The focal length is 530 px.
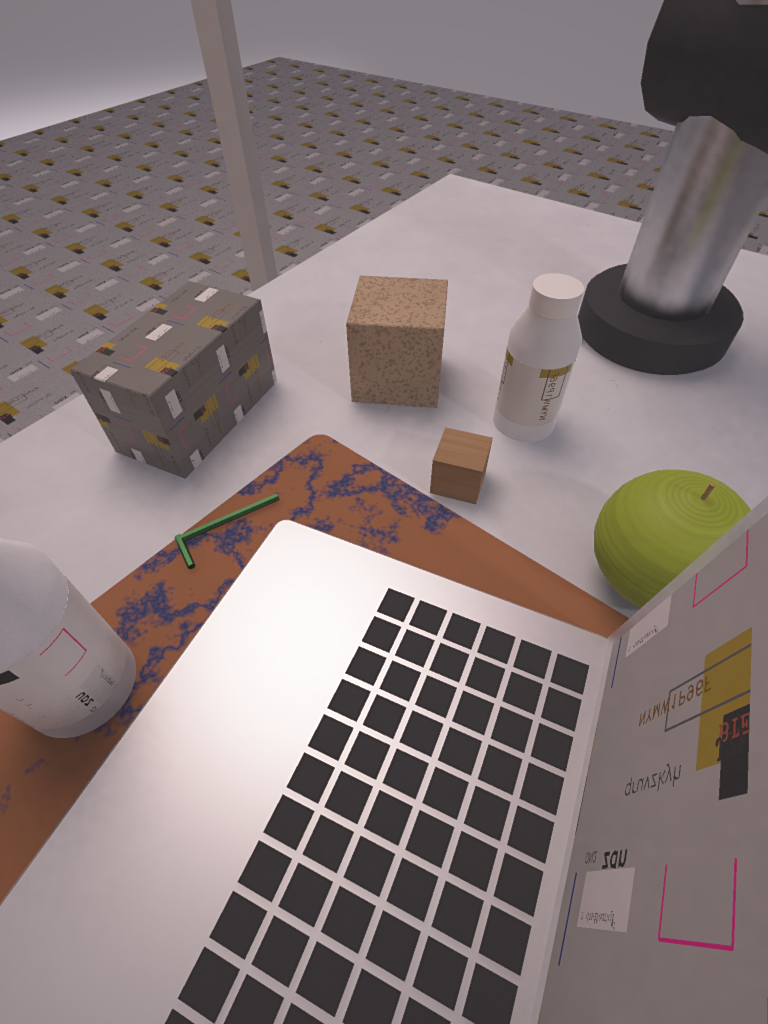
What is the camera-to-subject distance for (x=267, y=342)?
0.41m

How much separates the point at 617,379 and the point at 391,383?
7.40 inches

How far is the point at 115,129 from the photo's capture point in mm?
3699

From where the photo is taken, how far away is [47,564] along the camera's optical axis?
216 mm

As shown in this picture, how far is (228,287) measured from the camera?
236.1 cm

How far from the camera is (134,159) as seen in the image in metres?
3.34

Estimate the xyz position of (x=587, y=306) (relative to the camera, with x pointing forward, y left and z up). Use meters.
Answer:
(0.451, -0.172, 0.173)

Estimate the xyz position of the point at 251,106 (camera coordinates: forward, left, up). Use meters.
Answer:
(4.000, 0.992, 3.037)

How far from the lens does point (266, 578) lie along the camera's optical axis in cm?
30.4

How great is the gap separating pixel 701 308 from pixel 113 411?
17.31 inches

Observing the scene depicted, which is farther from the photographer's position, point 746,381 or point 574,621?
point 746,381

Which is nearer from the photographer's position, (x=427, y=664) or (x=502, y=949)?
(x=502, y=949)

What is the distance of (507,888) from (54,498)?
347 millimetres

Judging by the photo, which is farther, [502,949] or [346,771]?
[346,771]

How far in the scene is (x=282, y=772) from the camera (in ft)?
0.79

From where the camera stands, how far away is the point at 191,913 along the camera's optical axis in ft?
0.69

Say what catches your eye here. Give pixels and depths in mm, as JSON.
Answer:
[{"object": "cube", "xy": [460, 465], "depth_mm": 332}, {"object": "box", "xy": [180, 376], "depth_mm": 332}]

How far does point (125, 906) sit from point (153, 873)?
14mm
